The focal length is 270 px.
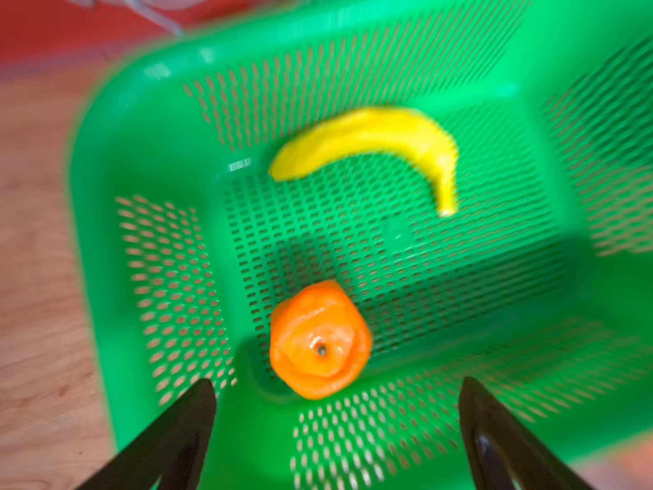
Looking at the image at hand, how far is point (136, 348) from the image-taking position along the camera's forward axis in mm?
153

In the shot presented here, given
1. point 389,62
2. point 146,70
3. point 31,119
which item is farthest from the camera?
point 31,119

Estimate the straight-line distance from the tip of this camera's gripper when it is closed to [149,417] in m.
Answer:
0.116

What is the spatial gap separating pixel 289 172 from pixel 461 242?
16.1 centimetres

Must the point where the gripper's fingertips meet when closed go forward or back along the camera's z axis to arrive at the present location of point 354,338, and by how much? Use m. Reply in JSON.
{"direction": "forward", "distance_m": 0.091}

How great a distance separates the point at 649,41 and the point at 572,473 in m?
0.249

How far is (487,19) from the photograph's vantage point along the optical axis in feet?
0.609

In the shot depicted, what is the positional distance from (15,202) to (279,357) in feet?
0.891

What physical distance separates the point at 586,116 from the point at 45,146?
1.512 ft

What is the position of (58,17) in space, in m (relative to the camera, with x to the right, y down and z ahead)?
(-0.240, -0.190, 0.247)

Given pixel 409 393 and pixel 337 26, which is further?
pixel 409 393

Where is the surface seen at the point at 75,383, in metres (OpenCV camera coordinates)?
(-0.207, 0.106, 0.236)

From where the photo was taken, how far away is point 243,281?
23.8 centimetres

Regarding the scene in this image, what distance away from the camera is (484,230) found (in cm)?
23.9

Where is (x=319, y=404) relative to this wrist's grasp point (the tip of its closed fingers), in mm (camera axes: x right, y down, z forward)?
(-7, 67, 122)

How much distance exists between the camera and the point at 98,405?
235 mm

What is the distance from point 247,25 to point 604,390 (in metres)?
0.289

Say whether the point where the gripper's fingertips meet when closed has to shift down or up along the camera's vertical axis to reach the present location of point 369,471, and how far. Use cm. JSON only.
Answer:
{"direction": "down", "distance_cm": 7.1}

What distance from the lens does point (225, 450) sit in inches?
6.93

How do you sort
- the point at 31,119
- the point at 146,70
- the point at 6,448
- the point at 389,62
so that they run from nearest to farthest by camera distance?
the point at 146,70
the point at 389,62
the point at 6,448
the point at 31,119

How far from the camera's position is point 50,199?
249mm

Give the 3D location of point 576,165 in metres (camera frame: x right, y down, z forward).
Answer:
(0.209, -0.062, 0.222)

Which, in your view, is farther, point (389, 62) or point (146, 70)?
point (389, 62)

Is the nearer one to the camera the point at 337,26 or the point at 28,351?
the point at 337,26

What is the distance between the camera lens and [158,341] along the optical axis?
0.165 metres

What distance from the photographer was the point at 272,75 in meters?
0.180

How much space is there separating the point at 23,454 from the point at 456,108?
1.497 ft
